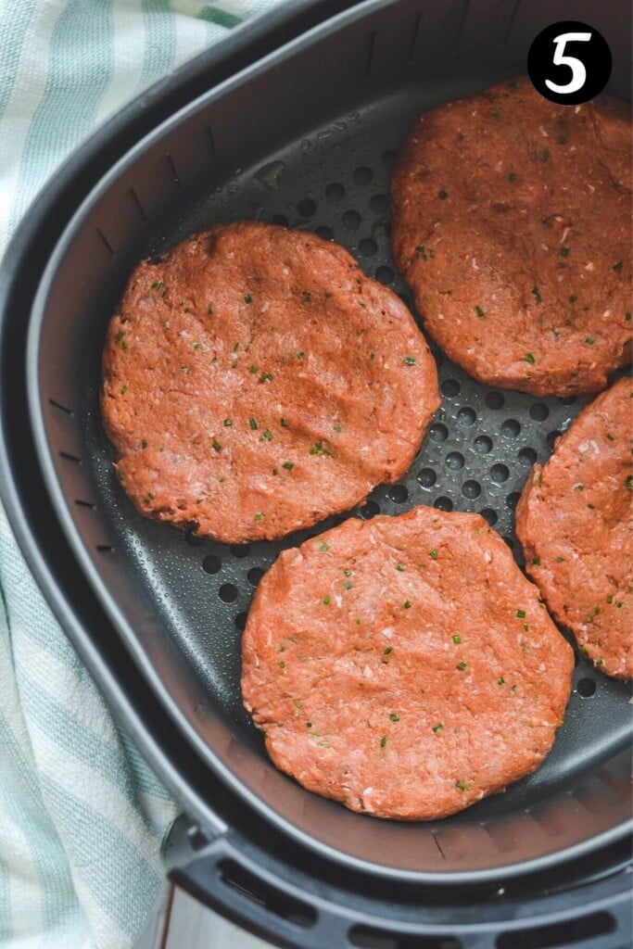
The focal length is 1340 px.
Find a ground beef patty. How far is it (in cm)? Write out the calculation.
Position in the image: (261, 385)
Endpoints: (102, 398), (435, 367)
Span in the image = sqrt((435 - 102)^2 + (398 - 367)^2) = 334 px
Physical span: about 10.4 cm
Depth = focal length * physical span / span in the image = 1340 * 10.4 / 334 = 41.7 cm
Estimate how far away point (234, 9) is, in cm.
41.8
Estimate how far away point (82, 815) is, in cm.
42.0
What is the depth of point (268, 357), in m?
0.418
